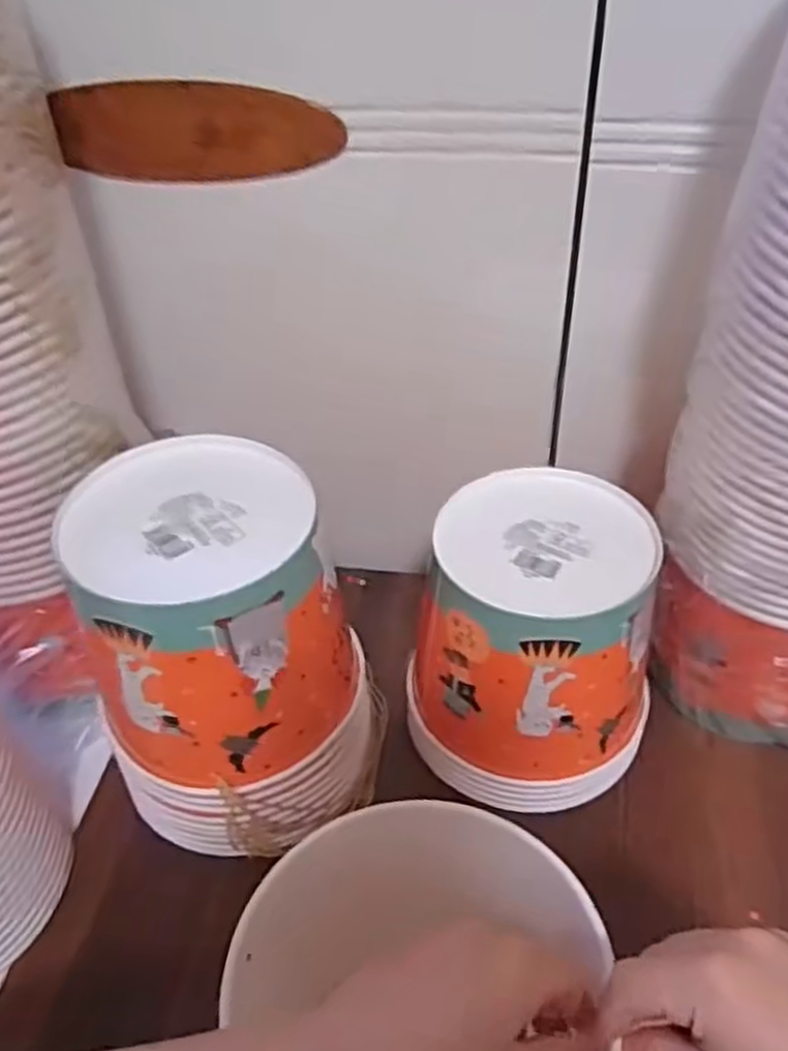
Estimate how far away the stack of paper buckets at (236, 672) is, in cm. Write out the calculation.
Edges: (156, 441), (279, 856)
True size ≈ 25.3 cm
Apparent size = √((279 − 156)² + (856 − 441)²) = 433 px
Focal length ≈ 820 px
Distance = focal length × true size ÷ apparent size = 820 × 25.3 ÷ 433 = 47.9 cm
